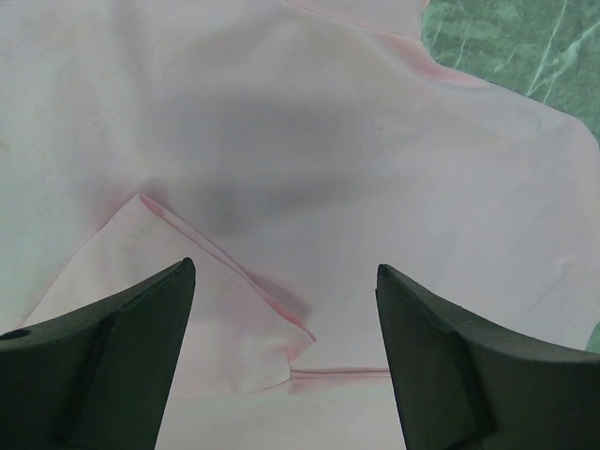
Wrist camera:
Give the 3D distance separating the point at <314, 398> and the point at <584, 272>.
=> 0.314 metres
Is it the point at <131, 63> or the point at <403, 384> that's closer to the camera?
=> the point at <403, 384>
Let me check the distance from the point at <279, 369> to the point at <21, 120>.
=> 0.214 metres
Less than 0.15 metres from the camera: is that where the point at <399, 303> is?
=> yes
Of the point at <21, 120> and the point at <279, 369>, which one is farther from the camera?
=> the point at <279, 369>
